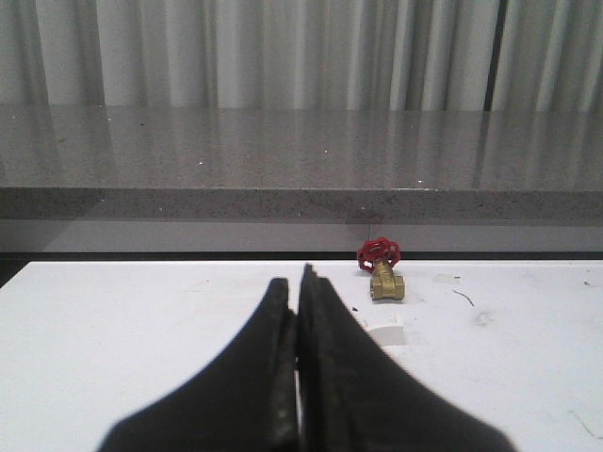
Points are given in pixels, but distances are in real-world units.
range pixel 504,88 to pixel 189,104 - 767 mm
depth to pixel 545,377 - 392 mm
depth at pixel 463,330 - 453 mm
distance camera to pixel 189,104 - 1059 mm
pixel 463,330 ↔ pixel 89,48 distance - 975 mm
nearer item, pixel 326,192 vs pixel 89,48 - pixel 326,192
